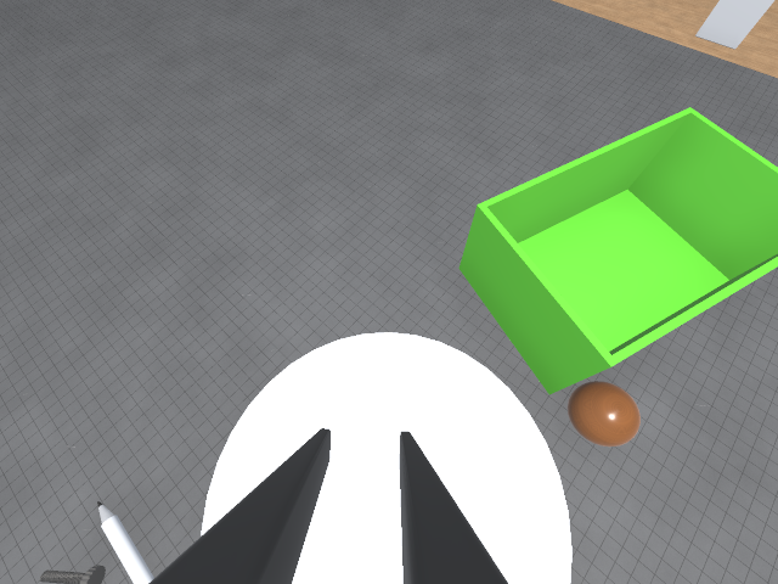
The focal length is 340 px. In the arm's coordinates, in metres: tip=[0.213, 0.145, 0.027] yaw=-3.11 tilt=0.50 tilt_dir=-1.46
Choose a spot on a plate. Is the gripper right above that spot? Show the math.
Plate: pixel (365, 458)
Where the gripper would land: (379, 450)
Error right in the picture ≈ -0.010 m
Error up in the picture ≈ -0.005 m
Picture right, in the arm's axes = (cos(yaw), sin(yaw)) = (cos(-3.11), sin(-3.11)) = (-1.000, -0.032)
Picture up, in the arm's axes = (-sin(yaw), cos(yaw)) = (0.032, -1.000)
Move = error right · picture right + error up · picture up = -0.010 · (-1.000, -0.032) + (-0.005) · (0.032, -1.000) = (0.010, 0.005) m
Goal = tip + move = (0.213, 0.145) + (0.010, 0.005) = (0.223, 0.150) m
Length of the move = √(0.010² + 0.005²) = 0.011 m
Lined up (within 0.02 m)? 0.011 < 0.02, so yes
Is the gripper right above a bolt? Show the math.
Bolt: pixel (75, 577)
Where the gripper would land: (379, 450)
Error right in the picture ≈ -0.191 m
Error up in the picture ≈ -0.078 m
Picture right, in the arm's axes = (cos(yaw), sin(yaw)) = (cos(-3.11), sin(-3.11)) = (-1.000, -0.032)
Picture up, in the arm's axes = (-sin(yaw), cos(yaw)) = (0.032, -1.000)
Move = error right · picture right + error up · picture up = -0.191 · (-1.000, -0.032) + (-0.078) · (0.032, -1.000) = (0.189, 0.084) m
Goal = tip + move = (0.213, 0.145) + (0.189, 0.084) = (0.402, 0.229) m
Length of the move = √(0.189² + 0.084²) = 0.207 m
Lined up (within 0.02 m)? 0.207 ≥ 0.02, so no
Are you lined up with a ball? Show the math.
Ball: pixel (603, 414)
Where the gripper would land: (379, 450)
Error right in the picture ≈ 0.145 m
Error up in the picture ≈ 0.024 m
Picture right, in the arm's axes = (cos(yaw), sin(yaw)) = (cos(-3.11), sin(-3.11)) = (-1.000, -0.032)
Picture up, in the arm's axes = (-sin(yaw), cos(yaw)) = (0.032, -1.000)
Move = error right · picture right + error up · picture up = 0.145 · (-1.000, -0.032) + 0.024 · (0.032, -1.000) = (-0.144, -0.029) m
Goal = tip + move = (0.213, 0.145) + (-0.144, -0.029) = (0.069, 0.116) m
Length of the move = √((-0.144)² + (-0.029)²) = 0.147 m
Lined up (within 0.02 m)? 0.147 ≥ 0.02, so no
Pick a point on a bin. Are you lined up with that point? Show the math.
Bin: pixel (623, 245)
Where the gripper would land: (379, 450)
Error right in the picture ≈ 0.219 m
Error up in the picture ≈ 0.179 m
Picture right, in the arm's axes = (cos(yaw), sin(yaw)) = (cos(-3.11), sin(-3.11)) = (-1.000, -0.032)
Picture up, in the arm's axes = (-sin(yaw), cos(yaw)) = (0.032, -1.000)
Move = error right · picture right + error up · picture up = 0.219 · (-1.000, -0.032) + 0.179 · (0.032, -1.000) = (-0.213, -0.186) m
Goal = tip + move = (0.213, 0.145) + (-0.213, -0.186) = (0.000, -0.041) m
Length of the move = √((-0.213)² + (-0.186)²) = 0.283 m
Lined up (within 0.02 m)? 0.283 ≥ 0.02, so no
